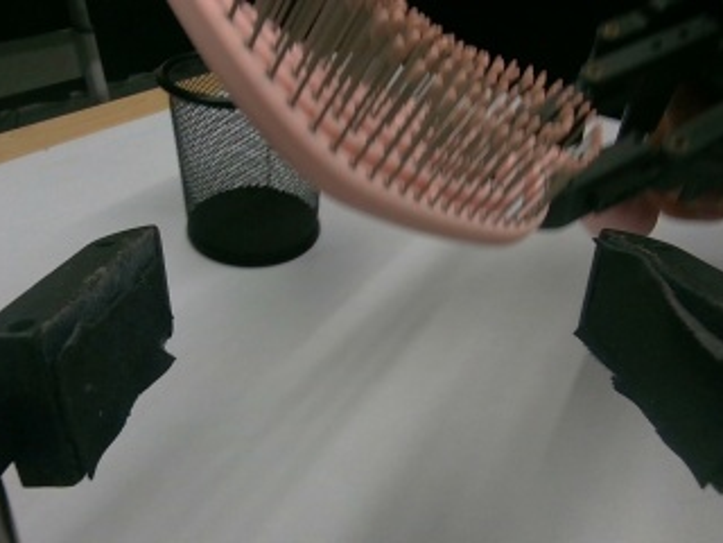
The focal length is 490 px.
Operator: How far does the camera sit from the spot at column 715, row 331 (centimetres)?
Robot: About 7.1 cm
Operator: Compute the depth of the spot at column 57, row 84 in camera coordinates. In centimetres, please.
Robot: About 153.6 cm
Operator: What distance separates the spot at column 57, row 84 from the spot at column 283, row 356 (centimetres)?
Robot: About 173.0 cm
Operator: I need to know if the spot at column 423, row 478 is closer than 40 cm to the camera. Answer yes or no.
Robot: Yes
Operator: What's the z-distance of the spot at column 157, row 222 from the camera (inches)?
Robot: About 12.1 in
